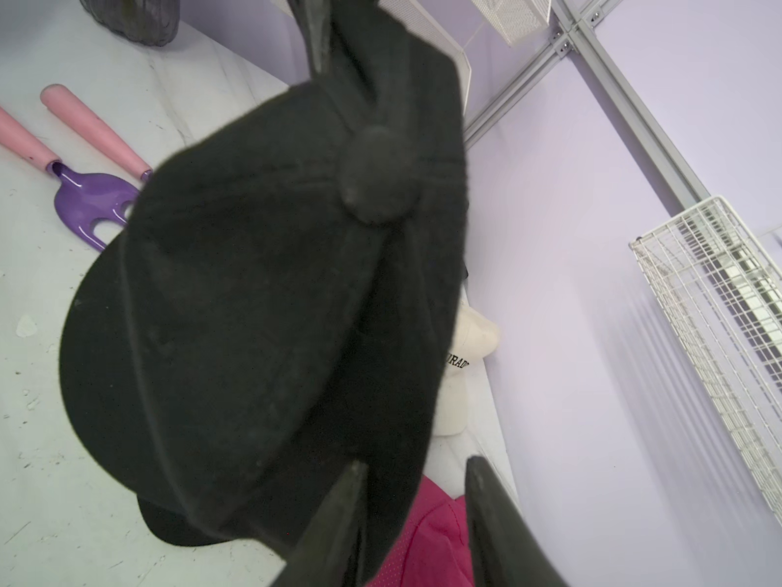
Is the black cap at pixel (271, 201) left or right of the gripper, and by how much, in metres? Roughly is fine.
Best guess: 0.03 m left.
